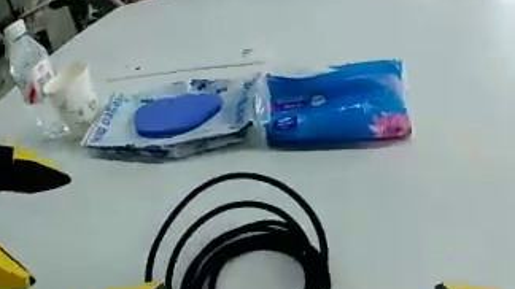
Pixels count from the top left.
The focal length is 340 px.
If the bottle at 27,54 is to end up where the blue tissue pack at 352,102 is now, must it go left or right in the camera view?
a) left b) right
b) right
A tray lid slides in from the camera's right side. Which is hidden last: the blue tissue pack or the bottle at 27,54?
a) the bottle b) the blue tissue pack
a) the bottle
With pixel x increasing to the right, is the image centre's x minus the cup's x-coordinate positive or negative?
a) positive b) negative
a) positive
